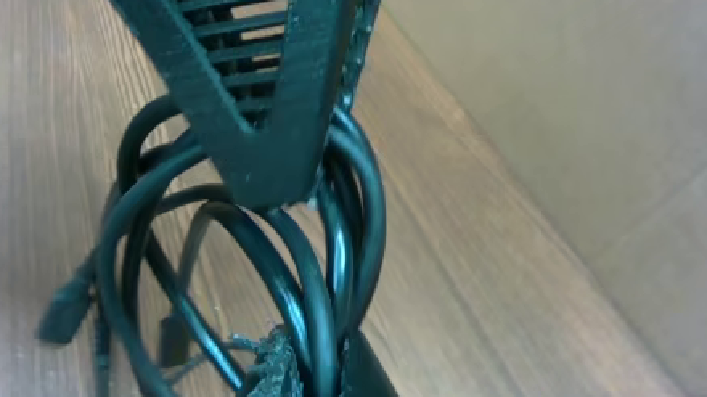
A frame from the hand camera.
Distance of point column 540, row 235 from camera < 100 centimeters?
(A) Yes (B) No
A

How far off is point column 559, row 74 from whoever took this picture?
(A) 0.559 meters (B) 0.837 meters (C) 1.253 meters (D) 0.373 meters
A

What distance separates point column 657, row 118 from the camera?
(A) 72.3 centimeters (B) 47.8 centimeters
B

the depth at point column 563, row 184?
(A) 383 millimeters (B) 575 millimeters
B

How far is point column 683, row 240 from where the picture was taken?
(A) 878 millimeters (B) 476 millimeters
B

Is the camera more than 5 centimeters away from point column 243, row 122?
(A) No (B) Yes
B

